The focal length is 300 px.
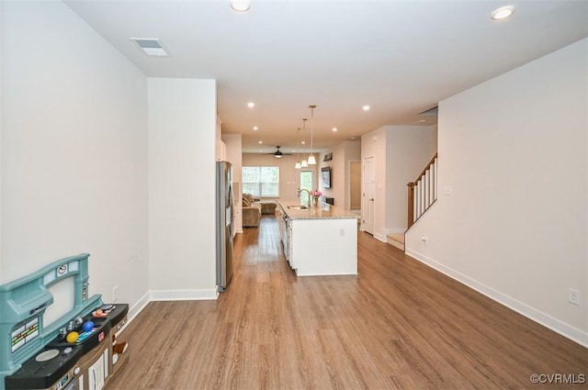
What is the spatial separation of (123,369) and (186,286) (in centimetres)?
140

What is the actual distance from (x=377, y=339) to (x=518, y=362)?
1.08 metres

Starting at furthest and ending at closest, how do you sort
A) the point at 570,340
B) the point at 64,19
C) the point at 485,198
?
1. the point at 485,198
2. the point at 570,340
3. the point at 64,19

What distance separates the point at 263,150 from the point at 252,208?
165 inches

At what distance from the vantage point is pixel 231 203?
4.38 meters

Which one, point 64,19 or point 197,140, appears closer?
point 64,19

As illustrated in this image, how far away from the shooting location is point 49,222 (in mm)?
1927

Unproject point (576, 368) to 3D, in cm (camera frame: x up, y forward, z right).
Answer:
(-133, 227, 217)

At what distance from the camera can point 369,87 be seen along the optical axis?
396 centimetres

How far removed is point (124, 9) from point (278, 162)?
11.8 m

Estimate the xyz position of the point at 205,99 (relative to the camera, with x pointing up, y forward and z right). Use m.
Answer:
(1.16, 3.61, -1.08)

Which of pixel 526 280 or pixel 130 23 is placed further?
pixel 526 280

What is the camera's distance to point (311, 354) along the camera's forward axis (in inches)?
96.7

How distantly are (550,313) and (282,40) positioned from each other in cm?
366

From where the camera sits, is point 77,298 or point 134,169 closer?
point 77,298

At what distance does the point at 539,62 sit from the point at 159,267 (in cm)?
476

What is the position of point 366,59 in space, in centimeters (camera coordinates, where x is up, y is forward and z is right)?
(138, 302, 73)

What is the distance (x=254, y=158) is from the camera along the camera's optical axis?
45.5 feet

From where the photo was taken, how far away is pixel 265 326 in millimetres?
2941

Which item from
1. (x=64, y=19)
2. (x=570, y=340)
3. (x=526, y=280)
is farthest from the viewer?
(x=526, y=280)

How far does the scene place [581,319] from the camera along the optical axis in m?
2.65

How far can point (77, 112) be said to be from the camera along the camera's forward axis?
2.21 meters

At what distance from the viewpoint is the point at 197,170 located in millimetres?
3613
